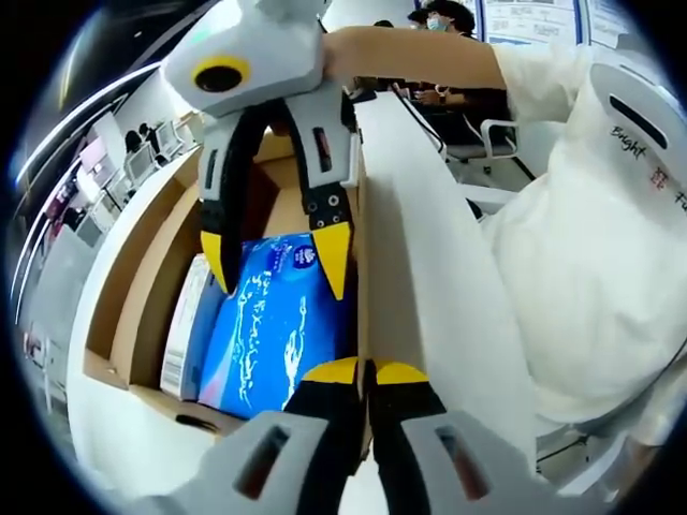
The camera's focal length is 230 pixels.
Prompt: From where the camera is, is the spot at pixel (310,107) the more distant one compared to the spot at pixel (271,224)?
[A] No
[B] Yes
Response: [A] No

Prompt: From where the camera is, is the spot at pixel (321,322) the more distant one compared to the spot at pixel (421,395)?
[A] No
[B] Yes
Response: [B] Yes

Prompt: From where the camera is, is the spot at pixel (263,83) the more distant one compared to the spot at pixel (432,140)?
[A] Yes
[B] No
Response: [B] No

Prompt: How far does the spot at pixel (371,216) lie from the point of view of this shot?
[A] 0.51 metres
[B] 1.06 metres
[C] 0.25 metres
[D] 2.19 metres
Response: [C] 0.25 metres

Prompt: Distance of the spot at pixel (432,140) relative to the spot at pixel (321,322)?
[A] 2.84 metres
[B] 0.41 metres
[C] 1.50 metres
[D] 0.79 metres
Response: [B] 0.41 metres

Prompt: How far apart, point to point, are the spot at pixel (263,83) and the spot at pixel (421,395)?
[A] 0.09 metres
[B] 0.15 metres
[C] 0.03 metres
[D] 0.05 metres
Response: [B] 0.15 metres

Prompt: What is the true 3D distance from the spot at pixel (310,107) to the spot at pixel (271,224)?
[A] 0.25 metres
[B] 0.18 metres
Response: [B] 0.18 metres

